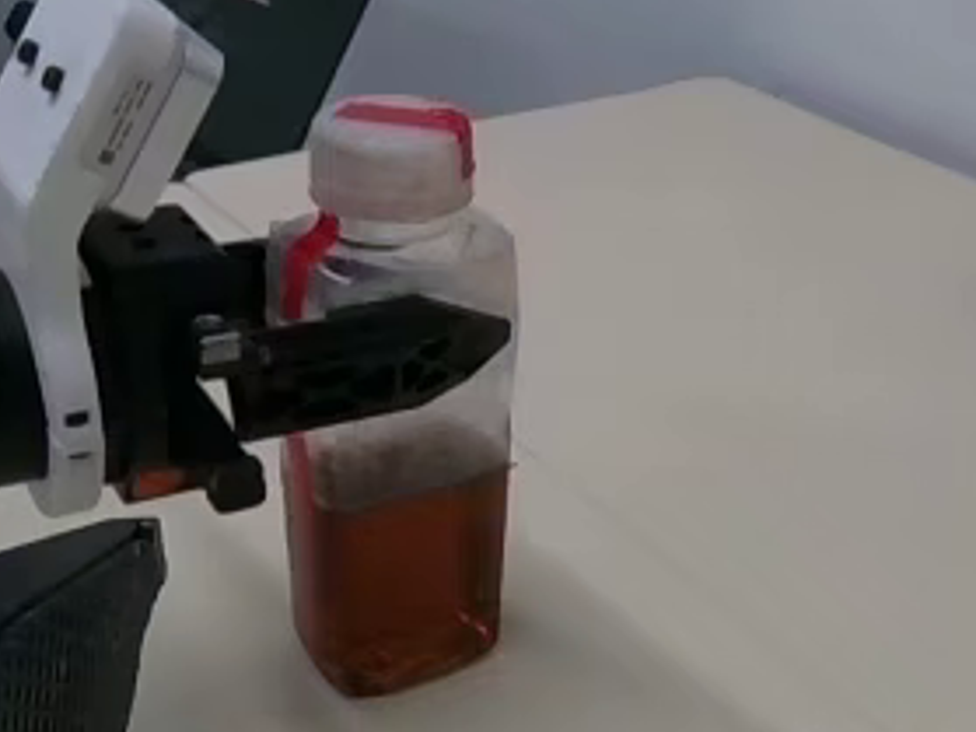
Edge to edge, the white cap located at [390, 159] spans 0.035 metres.
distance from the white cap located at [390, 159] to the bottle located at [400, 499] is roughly 0.092 metres
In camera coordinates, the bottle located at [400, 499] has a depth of 0.346 metres.
